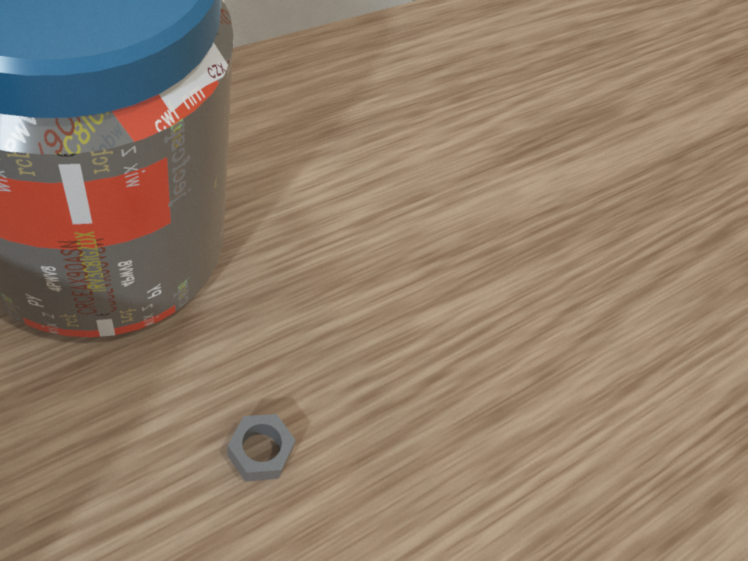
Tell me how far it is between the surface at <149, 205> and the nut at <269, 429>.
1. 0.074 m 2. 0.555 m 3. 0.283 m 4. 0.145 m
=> 1. 0.074 m
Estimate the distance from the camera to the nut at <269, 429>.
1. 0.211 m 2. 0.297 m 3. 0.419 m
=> 1. 0.211 m
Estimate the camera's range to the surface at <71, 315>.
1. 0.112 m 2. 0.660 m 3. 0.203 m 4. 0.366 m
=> 3. 0.203 m
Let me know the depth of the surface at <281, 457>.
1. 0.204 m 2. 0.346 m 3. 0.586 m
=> 1. 0.204 m
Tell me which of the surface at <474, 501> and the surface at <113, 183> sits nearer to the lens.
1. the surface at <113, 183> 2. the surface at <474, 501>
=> 1. the surface at <113, 183>
